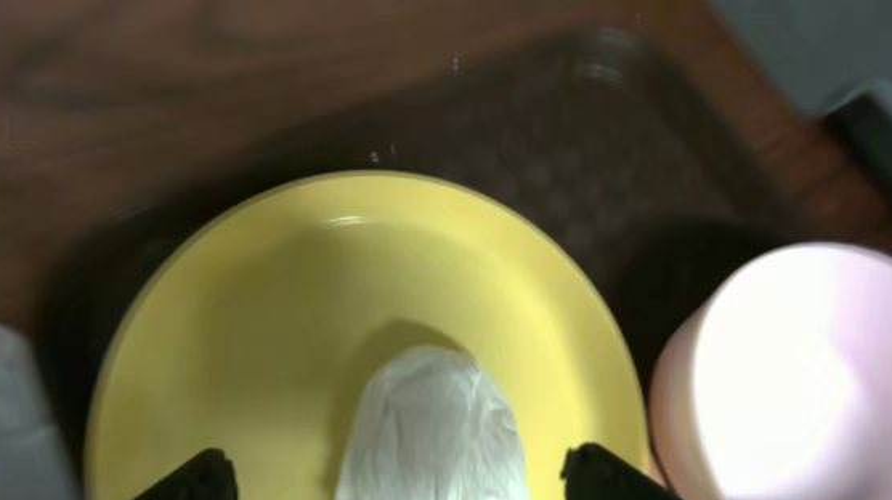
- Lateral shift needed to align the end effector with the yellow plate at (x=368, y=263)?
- About 1.0 centimetres to the left.
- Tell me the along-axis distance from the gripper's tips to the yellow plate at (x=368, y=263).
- The yellow plate at (x=368, y=263) is 12.5 centimetres ahead.
